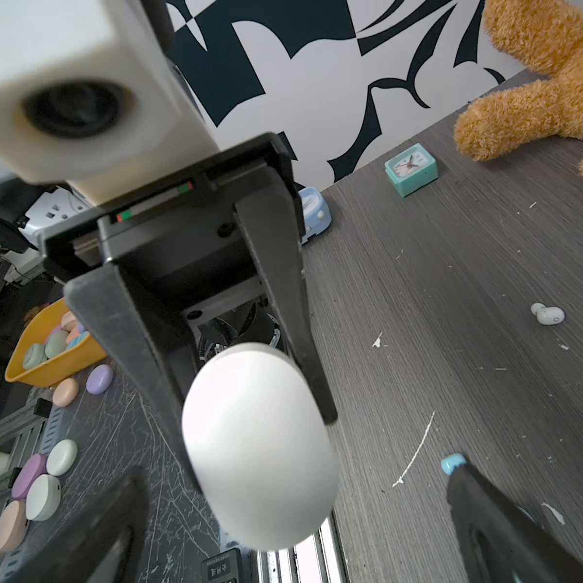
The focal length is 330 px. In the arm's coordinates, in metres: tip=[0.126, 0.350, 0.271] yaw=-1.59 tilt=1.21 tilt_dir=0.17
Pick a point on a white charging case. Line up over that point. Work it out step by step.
White charging case: at (260, 454)
Where the gripper would land: (299, 480)
Gap right in the picture ≈ -0.006 m
Gap up in the picture ≈ 0.005 m
Picture right, in the arm's axes = (cos(yaw), sin(yaw)) = (cos(-1.59), sin(-1.59)) = (-0.019, -1.000)
Picture up, in the arm's axes = (-sin(yaw), cos(yaw)) = (1.000, -0.019)
Move = gap right * picture right + gap up * picture up = -0.006 * (-0.019, -1.000) + 0.005 * (1.000, -0.019) = (0.005, 0.006) m
New position = tip + move = (0.126, 0.350) + (0.005, 0.006) = (0.131, 0.356) m
Distance to move = sqrt(0.005^2 + 0.006^2) = 0.008 m
Lined up before moving (within 0.02 m)? 0.008 < 0.02, so yes
